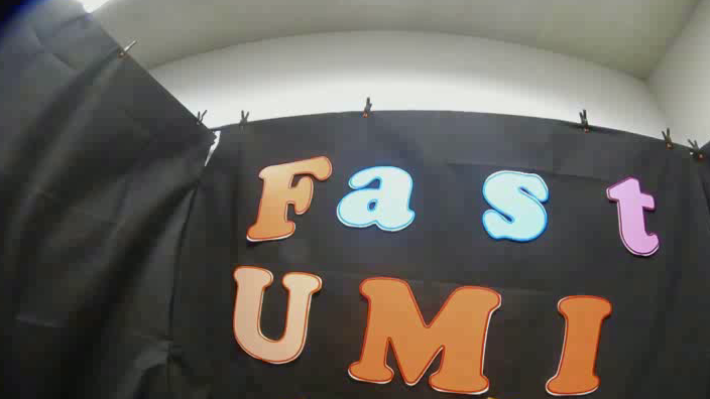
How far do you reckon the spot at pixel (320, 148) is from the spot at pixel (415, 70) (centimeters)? 113.1 centimeters
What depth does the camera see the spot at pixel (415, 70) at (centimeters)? Estimated at 187.5 centimeters.
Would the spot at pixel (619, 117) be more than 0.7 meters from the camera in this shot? Yes
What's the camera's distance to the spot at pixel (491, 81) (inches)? 69.0 inches from the camera.
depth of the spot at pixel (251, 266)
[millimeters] Looks like 987 millimeters.
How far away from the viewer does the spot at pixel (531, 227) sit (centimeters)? Depth: 79.5 centimeters.
